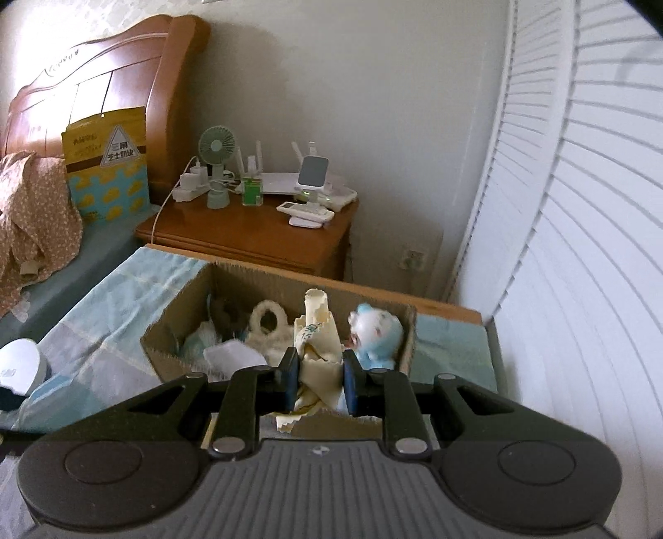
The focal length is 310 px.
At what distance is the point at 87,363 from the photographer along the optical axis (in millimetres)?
278

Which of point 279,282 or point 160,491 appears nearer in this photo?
point 160,491

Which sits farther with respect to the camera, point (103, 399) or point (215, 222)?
point (215, 222)

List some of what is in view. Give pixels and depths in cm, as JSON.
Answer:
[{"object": "cream cloth", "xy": [317, 356], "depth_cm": 13.3}, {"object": "wooden nightstand", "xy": [248, 236], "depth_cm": 64.3}, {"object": "small green fan", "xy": [216, 151], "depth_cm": 68.7}]

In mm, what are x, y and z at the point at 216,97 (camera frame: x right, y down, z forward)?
(-332, -593, 806)

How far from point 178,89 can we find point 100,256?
50.0 centimetres

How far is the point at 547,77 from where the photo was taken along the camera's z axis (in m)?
0.311

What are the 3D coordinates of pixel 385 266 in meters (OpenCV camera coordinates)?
(0.208, -0.063, 1.002)

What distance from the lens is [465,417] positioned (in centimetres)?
6.4

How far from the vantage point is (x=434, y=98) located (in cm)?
66.7

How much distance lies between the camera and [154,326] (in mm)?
244

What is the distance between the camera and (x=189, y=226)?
66.7 cm

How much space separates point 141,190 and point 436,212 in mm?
865

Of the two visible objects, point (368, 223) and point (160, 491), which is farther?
point (368, 223)

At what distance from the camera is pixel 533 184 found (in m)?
0.320

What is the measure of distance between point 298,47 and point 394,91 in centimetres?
30.0

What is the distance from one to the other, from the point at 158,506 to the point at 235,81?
3.316 ft

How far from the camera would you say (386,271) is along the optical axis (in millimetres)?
1009
